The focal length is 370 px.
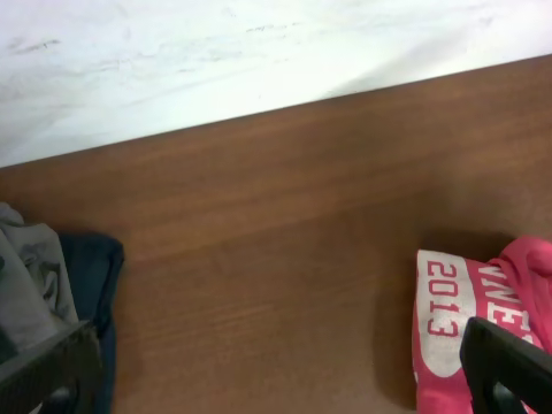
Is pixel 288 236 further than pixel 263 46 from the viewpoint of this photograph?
Yes

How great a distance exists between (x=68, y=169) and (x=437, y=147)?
17.94 inches

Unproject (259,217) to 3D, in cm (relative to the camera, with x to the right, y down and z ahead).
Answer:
(-1.9, 1.3, 43.8)

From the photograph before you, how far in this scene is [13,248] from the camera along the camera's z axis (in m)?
0.32

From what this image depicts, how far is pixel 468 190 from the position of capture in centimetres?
46.1

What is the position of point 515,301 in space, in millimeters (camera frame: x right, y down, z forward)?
(235, 93, 358)

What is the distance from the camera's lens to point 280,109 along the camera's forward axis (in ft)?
1.57

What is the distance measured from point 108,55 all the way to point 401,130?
34.7 centimetres

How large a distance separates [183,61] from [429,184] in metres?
0.32

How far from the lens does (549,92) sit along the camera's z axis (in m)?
0.51

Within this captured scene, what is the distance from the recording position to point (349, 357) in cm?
39.9

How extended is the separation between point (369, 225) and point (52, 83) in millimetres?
355

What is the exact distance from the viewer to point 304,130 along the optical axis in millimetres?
473

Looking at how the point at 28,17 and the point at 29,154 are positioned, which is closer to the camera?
the point at 28,17

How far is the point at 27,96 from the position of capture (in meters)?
0.34

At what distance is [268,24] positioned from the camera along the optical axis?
0.34 m

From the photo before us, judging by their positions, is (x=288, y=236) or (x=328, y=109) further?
(x=328, y=109)
